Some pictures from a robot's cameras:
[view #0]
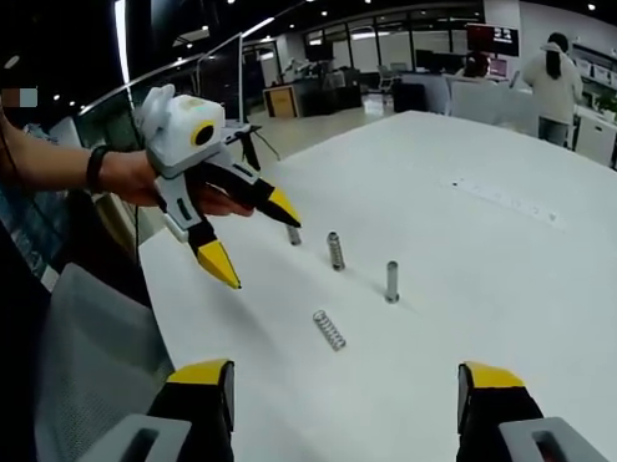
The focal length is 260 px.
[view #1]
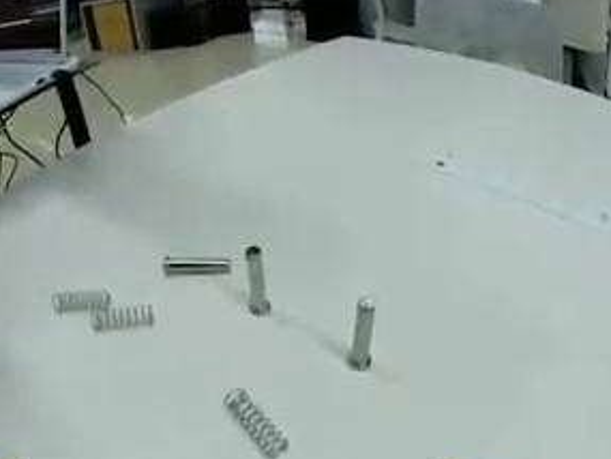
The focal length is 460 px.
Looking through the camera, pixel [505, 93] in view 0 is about 85 cm away.
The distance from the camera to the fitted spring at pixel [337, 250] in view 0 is 33 cm.
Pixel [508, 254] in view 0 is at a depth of 30 cm.
